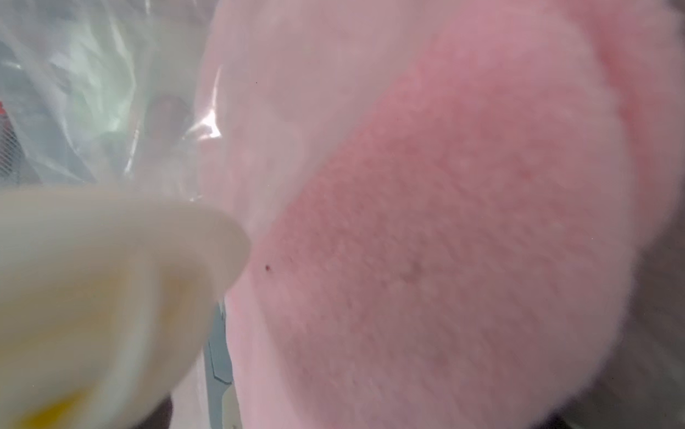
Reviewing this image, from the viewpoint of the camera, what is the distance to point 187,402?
278 millimetres

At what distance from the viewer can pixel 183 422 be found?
28.0cm

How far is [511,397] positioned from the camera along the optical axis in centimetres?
8.3

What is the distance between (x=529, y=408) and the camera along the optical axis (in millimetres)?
83

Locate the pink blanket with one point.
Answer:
(455,200)
